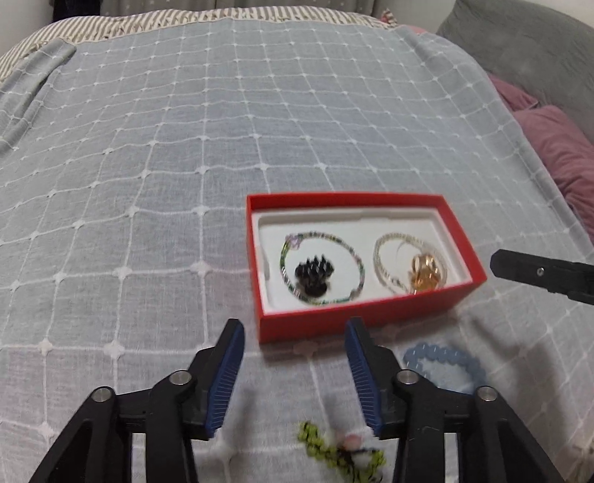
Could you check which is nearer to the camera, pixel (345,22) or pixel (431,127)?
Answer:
pixel (431,127)
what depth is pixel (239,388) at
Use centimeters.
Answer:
16 cm
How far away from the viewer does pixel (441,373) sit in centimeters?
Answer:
18 cm
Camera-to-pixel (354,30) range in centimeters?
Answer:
60 cm
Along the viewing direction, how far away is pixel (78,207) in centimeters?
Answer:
24 cm
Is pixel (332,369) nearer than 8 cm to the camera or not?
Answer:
no
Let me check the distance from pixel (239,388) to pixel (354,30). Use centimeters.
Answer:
89 cm
